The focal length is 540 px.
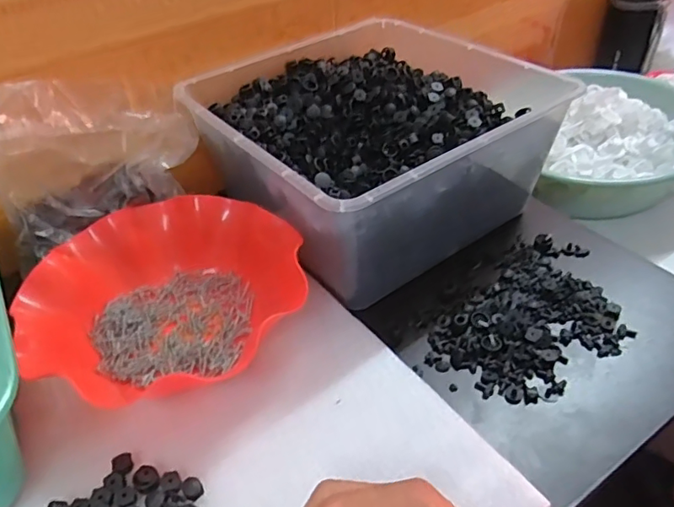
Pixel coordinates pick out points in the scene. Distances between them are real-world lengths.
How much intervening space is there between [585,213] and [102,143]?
595mm

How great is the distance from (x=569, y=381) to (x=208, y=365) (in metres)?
0.287

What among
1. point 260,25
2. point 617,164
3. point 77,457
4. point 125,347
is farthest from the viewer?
point 617,164

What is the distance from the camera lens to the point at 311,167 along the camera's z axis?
518 millimetres

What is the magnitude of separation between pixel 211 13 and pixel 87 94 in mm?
152

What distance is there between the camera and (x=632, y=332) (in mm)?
456

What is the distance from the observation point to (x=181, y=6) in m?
0.545

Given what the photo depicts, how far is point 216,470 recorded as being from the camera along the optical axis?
37.6 centimetres

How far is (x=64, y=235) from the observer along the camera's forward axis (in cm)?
49.5

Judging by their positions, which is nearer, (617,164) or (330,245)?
(330,245)

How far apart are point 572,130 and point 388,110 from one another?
1.077 ft

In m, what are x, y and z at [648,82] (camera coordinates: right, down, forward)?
(0.442, -0.243, 0.770)

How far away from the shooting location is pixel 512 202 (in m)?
0.567

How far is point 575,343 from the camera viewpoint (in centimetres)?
45.6

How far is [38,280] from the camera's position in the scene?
461mm

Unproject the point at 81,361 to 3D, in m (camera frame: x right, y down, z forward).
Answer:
(-0.207, 0.087, 0.438)

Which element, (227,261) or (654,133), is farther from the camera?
(654,133)

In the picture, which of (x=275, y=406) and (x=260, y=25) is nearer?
(x=275, y=406)

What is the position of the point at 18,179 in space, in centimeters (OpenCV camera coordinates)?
(-33.0, -7.7, 56.1)

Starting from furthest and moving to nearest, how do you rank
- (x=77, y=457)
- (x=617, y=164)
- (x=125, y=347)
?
(x=617, y=164) > (x=125, y=347) > (x=77, y=457)

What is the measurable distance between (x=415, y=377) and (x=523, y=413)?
8.5cm

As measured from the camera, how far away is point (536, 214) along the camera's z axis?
0.581 metres

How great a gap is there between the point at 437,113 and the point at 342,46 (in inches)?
6.90
